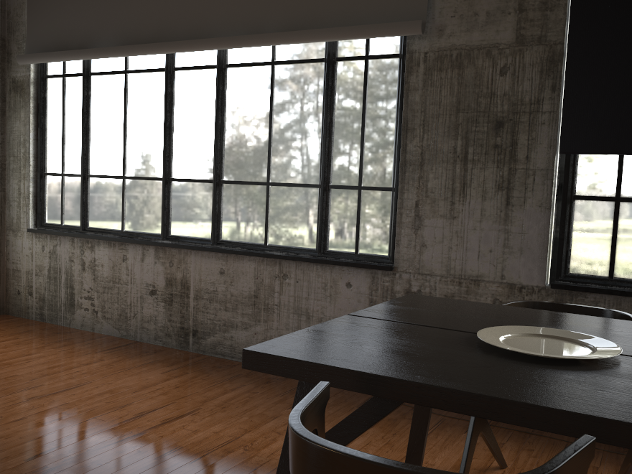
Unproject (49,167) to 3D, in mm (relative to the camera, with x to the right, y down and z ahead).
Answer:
(-2868, -746, 6957)

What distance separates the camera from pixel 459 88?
182 inches

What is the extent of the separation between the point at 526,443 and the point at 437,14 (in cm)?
307

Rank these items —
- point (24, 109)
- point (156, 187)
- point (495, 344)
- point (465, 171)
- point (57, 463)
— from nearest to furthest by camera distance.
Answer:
point (495, 344) → point (57, 463) → point (465, 171) → point (156, 187) → point (24, 109)

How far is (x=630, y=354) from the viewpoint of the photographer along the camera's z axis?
2344 millimetres

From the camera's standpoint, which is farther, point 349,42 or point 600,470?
point 349,42

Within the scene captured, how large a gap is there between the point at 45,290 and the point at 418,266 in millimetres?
4251

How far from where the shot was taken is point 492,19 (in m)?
4.50

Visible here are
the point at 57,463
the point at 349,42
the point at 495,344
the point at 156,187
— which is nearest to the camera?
the point at 495,344

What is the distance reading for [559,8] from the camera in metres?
4.28

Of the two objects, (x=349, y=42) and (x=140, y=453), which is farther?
(x=349, y=42)

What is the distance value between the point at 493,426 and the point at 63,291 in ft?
15.3

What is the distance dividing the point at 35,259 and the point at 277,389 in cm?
354

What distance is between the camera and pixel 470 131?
4609mm

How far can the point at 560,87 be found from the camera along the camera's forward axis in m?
4.29

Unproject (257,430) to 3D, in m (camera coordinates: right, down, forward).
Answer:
(-0.38, 1.25, 4.09)

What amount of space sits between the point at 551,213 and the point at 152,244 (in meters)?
3.62

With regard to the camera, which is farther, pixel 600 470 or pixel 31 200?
pixel 31 200

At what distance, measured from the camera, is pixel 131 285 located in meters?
6.31

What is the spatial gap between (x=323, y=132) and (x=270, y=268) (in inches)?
48.9

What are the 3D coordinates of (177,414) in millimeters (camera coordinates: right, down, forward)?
(-943, 1202, 4332)

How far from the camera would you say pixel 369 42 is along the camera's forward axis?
5.07 meters

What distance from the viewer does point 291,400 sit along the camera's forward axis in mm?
4706
